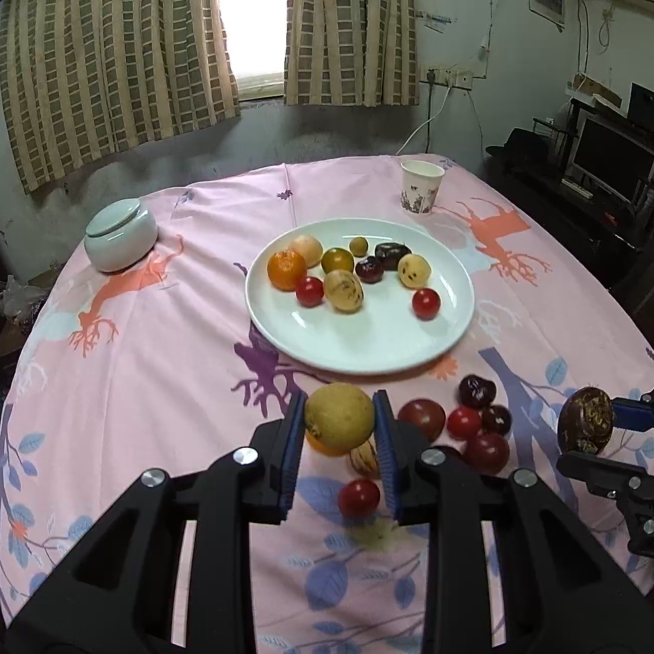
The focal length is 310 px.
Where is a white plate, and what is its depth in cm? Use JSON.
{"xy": [381, 339], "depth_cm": 31.2}
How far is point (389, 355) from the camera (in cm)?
29.7
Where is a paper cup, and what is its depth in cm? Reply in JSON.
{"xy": [422, 178], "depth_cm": 42.7}
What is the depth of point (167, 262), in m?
0.416
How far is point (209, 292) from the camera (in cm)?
36.8
